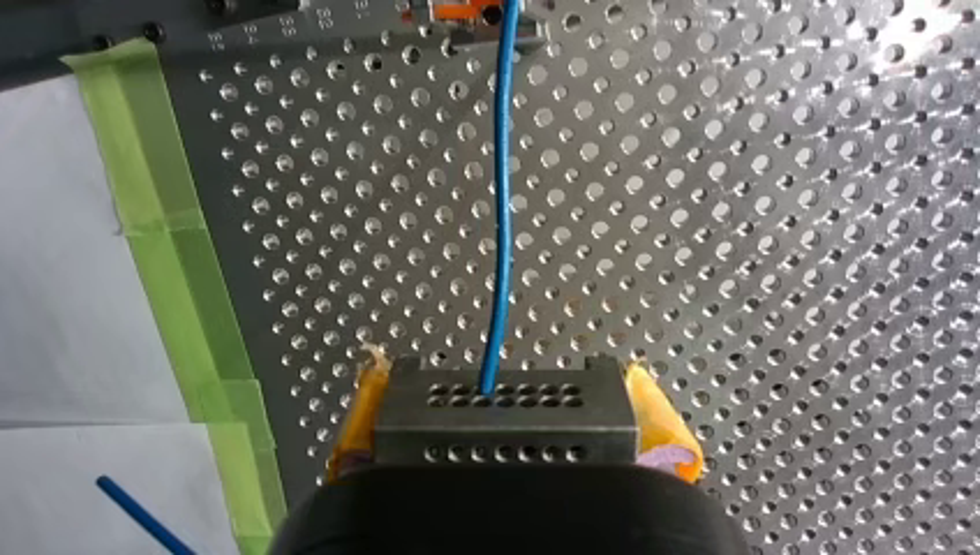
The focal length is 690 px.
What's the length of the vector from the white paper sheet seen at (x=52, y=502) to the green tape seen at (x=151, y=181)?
250 mm
